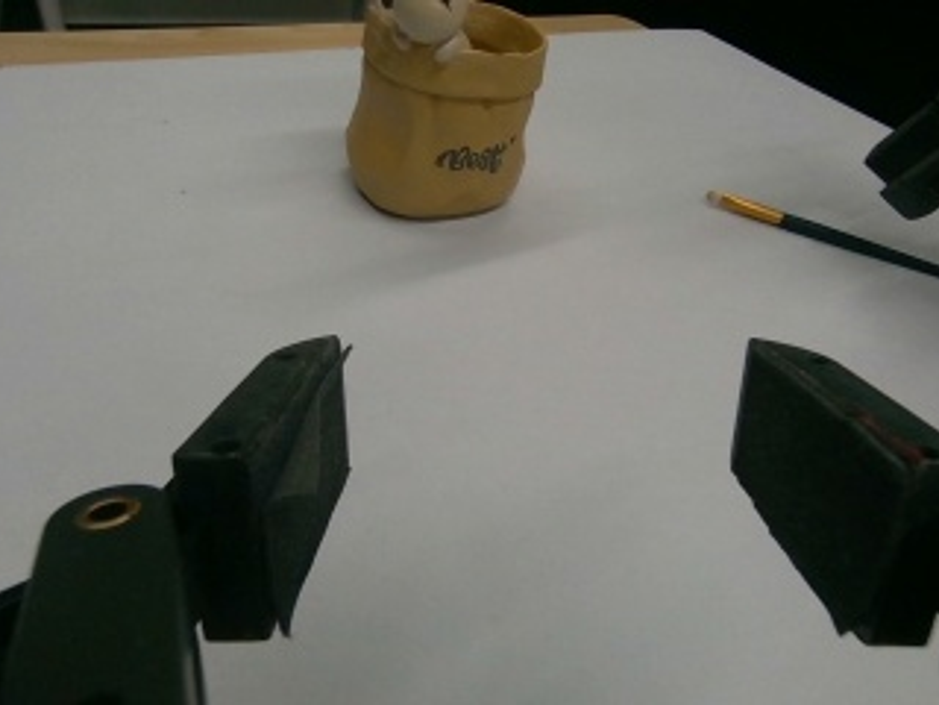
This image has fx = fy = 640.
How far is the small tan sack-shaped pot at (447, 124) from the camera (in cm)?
27.9
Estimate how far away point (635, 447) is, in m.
0.223
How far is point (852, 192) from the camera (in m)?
0.422
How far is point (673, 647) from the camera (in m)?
0.173
